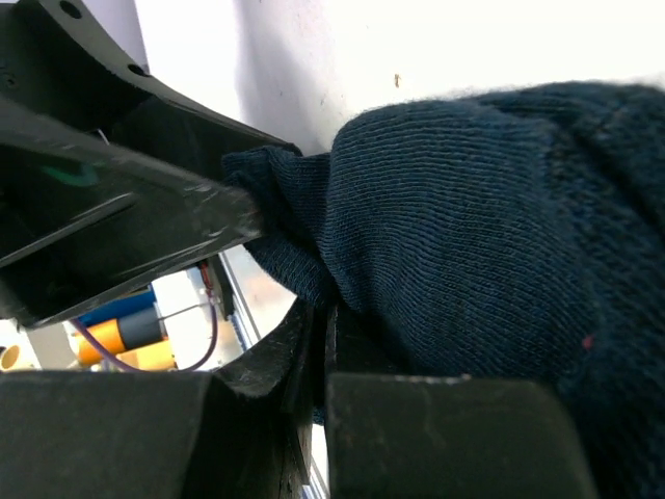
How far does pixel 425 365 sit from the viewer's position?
0.099m

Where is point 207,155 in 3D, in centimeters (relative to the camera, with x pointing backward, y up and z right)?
(-15.4, 3.5, -5.0)

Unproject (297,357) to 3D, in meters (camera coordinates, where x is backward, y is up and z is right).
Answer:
(-0.085, -0.023, -0.009)

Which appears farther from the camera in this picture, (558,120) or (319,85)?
(319,85)

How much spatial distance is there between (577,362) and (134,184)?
0.369 feet

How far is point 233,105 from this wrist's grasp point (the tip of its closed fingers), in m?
0.126

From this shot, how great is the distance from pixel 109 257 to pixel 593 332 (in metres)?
0.131

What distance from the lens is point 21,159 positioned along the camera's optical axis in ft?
0.381

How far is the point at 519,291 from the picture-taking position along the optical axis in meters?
0.072

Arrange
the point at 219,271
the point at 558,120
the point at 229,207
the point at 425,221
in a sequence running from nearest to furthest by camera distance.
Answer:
the point at 558,120, the point at 425,221, the point at 229,207, the point at 219,271

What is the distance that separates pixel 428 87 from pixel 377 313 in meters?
0.060

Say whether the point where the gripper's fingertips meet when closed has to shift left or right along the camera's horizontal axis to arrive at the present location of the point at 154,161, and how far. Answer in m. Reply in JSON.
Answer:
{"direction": "left", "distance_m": 0.047}

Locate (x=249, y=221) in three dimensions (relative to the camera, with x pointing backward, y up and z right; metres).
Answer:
(-0.114, 0.007, -0.025)

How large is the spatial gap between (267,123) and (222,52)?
0.061 metres

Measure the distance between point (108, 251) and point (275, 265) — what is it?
0.052 meters

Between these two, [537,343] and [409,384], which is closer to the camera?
[409,384]

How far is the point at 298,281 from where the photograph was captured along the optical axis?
12.9cm

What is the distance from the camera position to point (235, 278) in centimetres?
37.1

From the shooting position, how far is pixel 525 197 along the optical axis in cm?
6.5

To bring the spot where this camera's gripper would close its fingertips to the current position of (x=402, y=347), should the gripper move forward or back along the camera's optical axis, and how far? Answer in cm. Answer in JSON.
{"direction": "back", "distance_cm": 4.4}

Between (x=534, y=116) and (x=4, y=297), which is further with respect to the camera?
(x=4, y=297)

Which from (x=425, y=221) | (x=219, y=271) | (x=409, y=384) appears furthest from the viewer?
(x=219, y=271)

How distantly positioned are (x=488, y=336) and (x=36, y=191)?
0.131 metres

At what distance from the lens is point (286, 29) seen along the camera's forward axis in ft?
0.438

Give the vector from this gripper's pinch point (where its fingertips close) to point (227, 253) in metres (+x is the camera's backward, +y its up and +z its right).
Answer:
(-0.227, 0.013, -0.100)

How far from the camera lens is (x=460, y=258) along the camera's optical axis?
8.1 cm

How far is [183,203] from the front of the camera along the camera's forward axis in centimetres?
11.3
